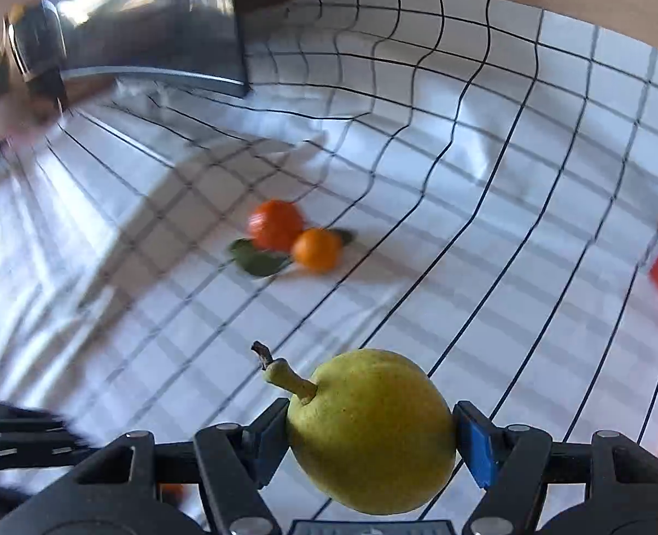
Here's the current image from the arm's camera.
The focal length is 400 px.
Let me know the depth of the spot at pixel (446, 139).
That's 31.7 centimetres.
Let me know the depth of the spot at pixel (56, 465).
That's 17.3 centimetres.
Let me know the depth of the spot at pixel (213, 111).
That's 49.8 centimetres.
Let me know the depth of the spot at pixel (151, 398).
That's 26.8 centimetres.
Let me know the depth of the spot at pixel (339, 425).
That's 10.0 centimetres.
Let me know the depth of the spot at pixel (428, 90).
That's 31.6 centimetres.
